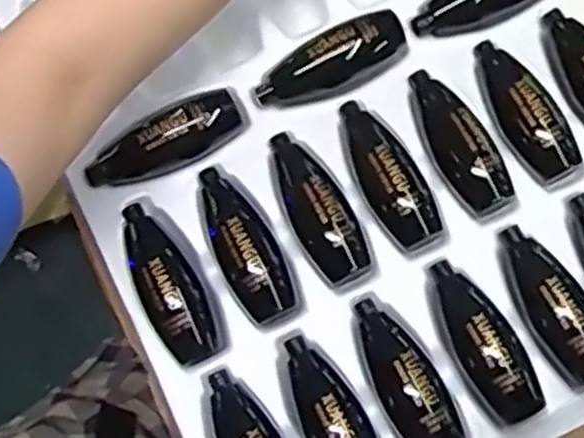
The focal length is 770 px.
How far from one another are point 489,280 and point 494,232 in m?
0.03

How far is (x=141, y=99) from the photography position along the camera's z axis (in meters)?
0.51

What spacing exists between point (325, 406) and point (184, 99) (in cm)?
21.3

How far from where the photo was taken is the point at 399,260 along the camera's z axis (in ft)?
1.58

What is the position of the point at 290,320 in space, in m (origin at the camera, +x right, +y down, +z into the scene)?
(-0.001, 0.062, 0.475)

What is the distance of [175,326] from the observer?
45.8 cm

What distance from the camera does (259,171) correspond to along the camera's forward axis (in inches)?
19.49

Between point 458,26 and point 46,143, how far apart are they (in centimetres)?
29.4

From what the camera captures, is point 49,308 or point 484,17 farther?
point 49,308

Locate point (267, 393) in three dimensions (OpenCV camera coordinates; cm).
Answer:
(-1.5, 10.6, 47.1)

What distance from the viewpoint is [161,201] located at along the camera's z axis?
1.618ft

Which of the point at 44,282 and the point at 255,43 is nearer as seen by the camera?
the point at 255,43

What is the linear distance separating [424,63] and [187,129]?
0.540ft

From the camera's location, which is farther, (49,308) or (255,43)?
(49,308)

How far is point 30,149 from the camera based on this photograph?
1.155 ft

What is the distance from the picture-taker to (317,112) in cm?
50.6

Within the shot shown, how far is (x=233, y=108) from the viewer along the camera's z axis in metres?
0.50

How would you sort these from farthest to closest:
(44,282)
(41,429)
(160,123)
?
(44,282)
(41,429)
(160,123)

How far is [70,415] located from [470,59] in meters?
0.43

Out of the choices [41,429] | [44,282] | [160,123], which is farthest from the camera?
[44,282]

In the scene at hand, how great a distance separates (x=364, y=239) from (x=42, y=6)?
230 millimetres

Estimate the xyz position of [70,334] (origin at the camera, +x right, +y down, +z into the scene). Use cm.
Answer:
(-40.8, 21.3, 142.9)

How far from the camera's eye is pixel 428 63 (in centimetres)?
51.8
